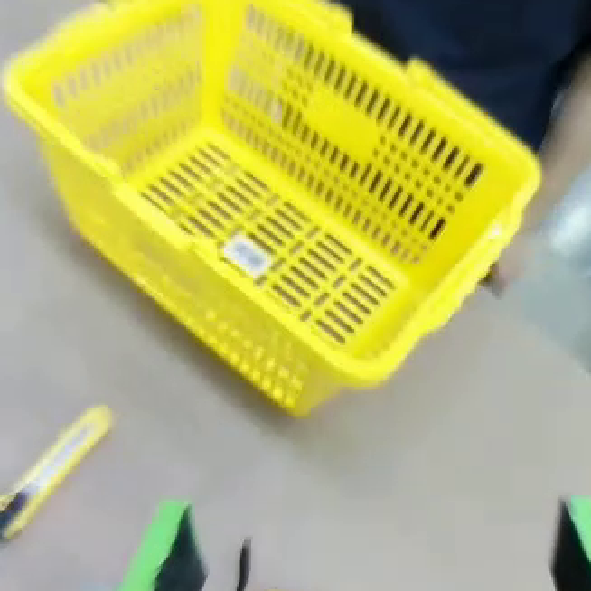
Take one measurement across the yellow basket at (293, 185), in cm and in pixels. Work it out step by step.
Physical span ≈ 27.2 cm
Edges: (148, 292), (356, 37)
Apparent span = √((356 - 148)² + (292 - 37)²) = 329 px
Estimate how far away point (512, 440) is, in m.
0.598
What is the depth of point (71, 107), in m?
0.473
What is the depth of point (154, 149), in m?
0.605
